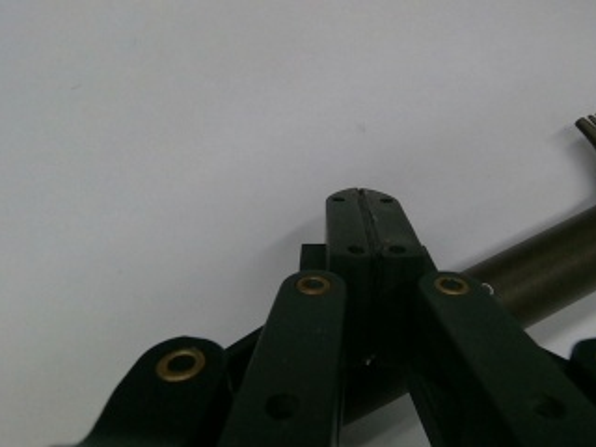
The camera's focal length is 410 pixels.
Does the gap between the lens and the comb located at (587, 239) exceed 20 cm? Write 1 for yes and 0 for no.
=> 0
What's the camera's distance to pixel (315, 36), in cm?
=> 15.7 cm
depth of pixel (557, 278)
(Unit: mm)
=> 85 mm
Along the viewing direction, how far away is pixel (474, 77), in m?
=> 0.137 m
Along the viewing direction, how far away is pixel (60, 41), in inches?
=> 6.9 in
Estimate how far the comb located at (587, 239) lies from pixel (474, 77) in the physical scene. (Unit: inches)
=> 2.9 in
